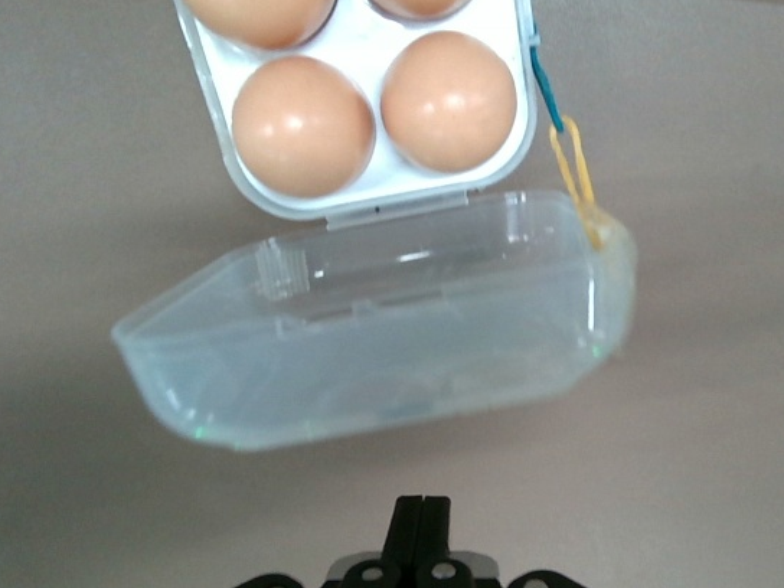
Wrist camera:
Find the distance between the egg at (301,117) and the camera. 6.2 inches.
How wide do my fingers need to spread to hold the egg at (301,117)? 1.6 inches.
